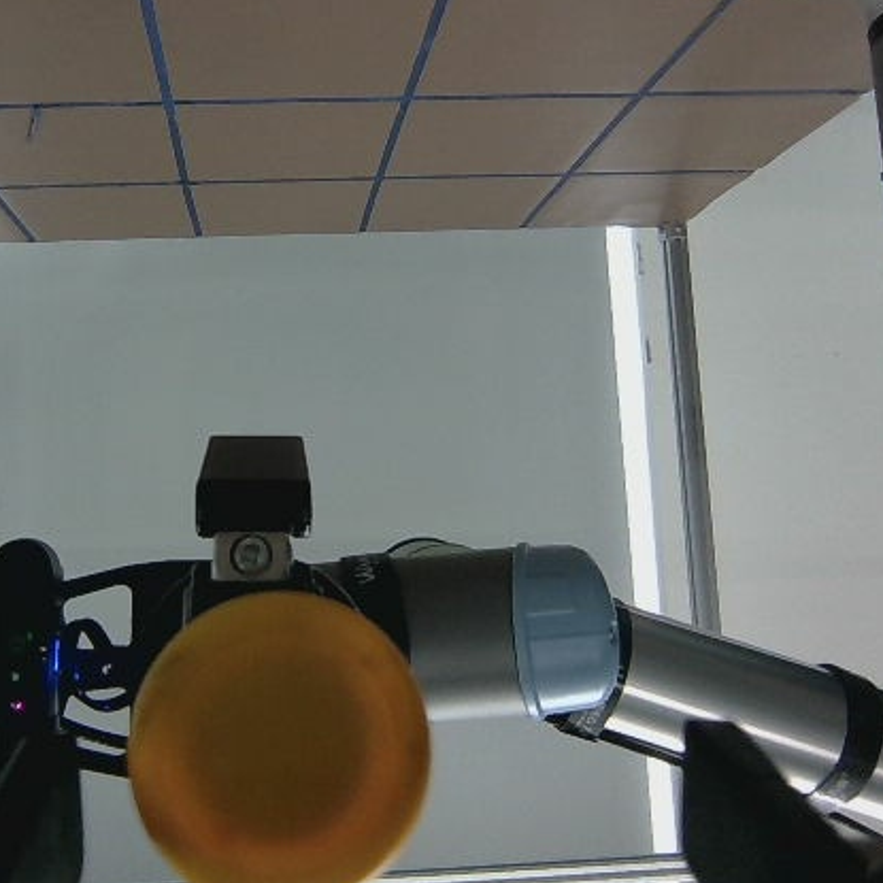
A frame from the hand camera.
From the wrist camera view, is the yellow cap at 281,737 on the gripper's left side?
yes
